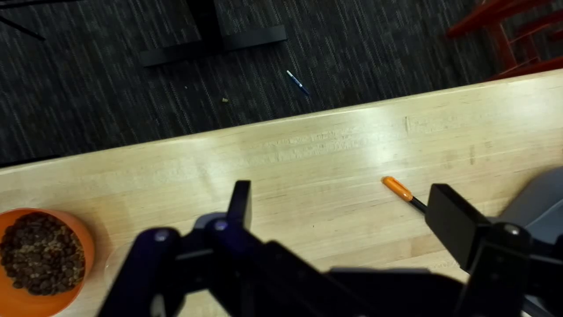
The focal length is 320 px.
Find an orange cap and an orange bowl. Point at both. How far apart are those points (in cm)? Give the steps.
Orange cap: at (389, 182), depth ~ 41.0 cm
Orange bowl: at (20, 304), depth ~ 36.3 cm
Offset across the image ~ 45.1 cm
Depth offset = 41.0 - 36.3 = 4.7 cm
Distance = sqrt(offset across the image**2 + depth offset**2) = sqrt(45.1**2 + 4.7**2) = 45.3 cm
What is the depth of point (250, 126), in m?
0.40
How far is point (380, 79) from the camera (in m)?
1.41
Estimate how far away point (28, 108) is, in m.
1.29
